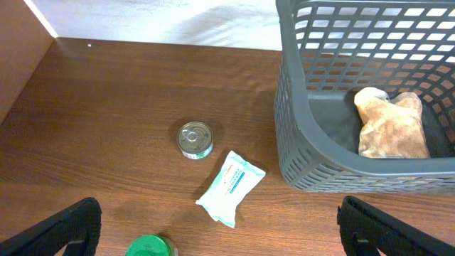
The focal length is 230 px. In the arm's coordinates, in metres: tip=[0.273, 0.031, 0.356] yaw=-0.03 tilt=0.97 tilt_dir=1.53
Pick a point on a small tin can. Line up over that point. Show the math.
Small tin can: at (195, 136)
Spot straight below the gripper: (223, 246)
Error right in the picture ≈ -0.063 m
Error up in the picture ≈ 0.205 m
Picture right, in the arm's axes = (cos(yaw), sin(yaw)) = (cos(-0.03), sin(-0.03)) = (1.000, -0.030)
Picture up, in the arm's axes = (-sin(yaw), cos(yaw)) = (0.030, 1.000)
Move = error right × picture right + error up × picture up = -0.063 × (1.000, -0.030) + 0.205 × (0.030, 1.000) = (-0.057, 0.207) m
Goal = tip + move = (0.273, 0.031) + (-0.057, 0.207) = (0.216, 0.238) m
Length of the move = √((-0.057)² + 0.207²) = 0.215 m
Lined up to begin with (within 0.02 m)? 0.215 ≥ 0.02, so no
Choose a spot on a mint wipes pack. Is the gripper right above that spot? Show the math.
Mint wipes pack: at (239, 177)
Spot straight below the gripper: (223, 246)
Error right in the picture ≈ 0.028 m
Error up in the picture ≈ 0.119 m
Picture right, in the arm's axes = (cos(yaw), sin(yaw)) = (cos(-0.03), sin(-0.03)) = (1.000, -0.030)
Picture up, in the arm's axes = (-sin(yaw), cos(yaw)) = (0.030, 1.000)
Move = error right × picture right + error up × picture up = 0.028 × (1.000, -0.030) + 0.119 × (0.030, 1.000) = (0.032, 0.118) m
Goal = tip + move = (0.273, 0.031) + (0.032, 0.118) = (0.305, 0.149) m
Length of the move = √(0.032² + 0.118²) = 0.122 m
Lined up (within 0.02 m)? 0.122 ≥ 0.02, so no
